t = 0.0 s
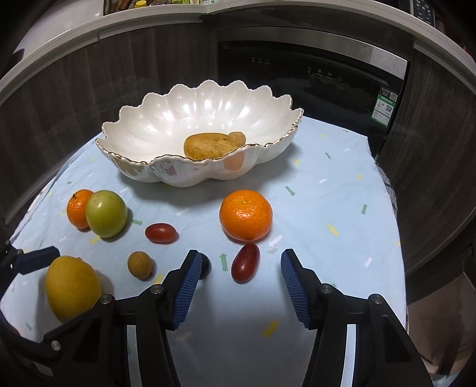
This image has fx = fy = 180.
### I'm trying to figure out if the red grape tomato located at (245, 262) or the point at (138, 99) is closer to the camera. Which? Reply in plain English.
It's the red grape tomato located at (245, 262).

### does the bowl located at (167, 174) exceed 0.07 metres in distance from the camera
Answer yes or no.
yes

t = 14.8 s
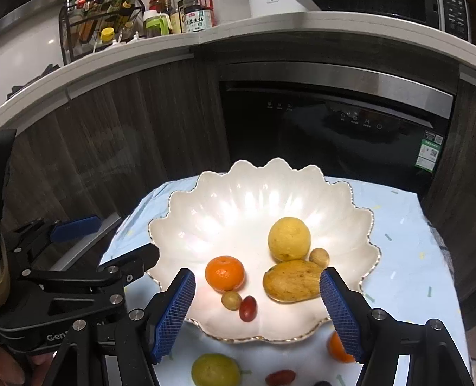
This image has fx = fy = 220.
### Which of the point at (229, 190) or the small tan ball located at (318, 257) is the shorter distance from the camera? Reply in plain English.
I'd say the small tan ball located at (318, 257).

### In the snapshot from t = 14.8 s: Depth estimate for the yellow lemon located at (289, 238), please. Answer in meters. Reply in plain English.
About 0.237 metres from the camera.

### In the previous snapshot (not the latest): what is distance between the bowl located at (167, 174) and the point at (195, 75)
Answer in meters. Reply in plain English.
I'd say 0.605 metres.

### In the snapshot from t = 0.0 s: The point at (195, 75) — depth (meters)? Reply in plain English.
0.539 metres.

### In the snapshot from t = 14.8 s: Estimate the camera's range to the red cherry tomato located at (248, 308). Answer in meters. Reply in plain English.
About 0.208 metres.

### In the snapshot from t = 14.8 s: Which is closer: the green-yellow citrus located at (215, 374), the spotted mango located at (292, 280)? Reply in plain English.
It's the green-yellow citrus.

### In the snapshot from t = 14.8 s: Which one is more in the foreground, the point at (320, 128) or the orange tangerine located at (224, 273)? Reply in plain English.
Going with the orange tangerine located at (224, 273).

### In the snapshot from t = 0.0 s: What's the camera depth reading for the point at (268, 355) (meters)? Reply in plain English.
0.094 metres from the camera.

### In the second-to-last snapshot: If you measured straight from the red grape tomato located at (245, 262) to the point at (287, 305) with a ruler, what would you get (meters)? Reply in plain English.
Looks like 0.047 metres.

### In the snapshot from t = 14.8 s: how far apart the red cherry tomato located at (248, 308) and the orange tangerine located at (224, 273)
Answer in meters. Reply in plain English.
approx 0.047 metres

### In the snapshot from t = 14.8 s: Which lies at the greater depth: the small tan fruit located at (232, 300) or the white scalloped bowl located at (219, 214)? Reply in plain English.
That would be the white scalloped bowl.

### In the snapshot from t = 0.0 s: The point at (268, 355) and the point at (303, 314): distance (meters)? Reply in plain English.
It's about 0.060 metres.

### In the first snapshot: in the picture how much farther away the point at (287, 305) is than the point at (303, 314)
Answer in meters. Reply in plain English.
About 0.050 metres further away.

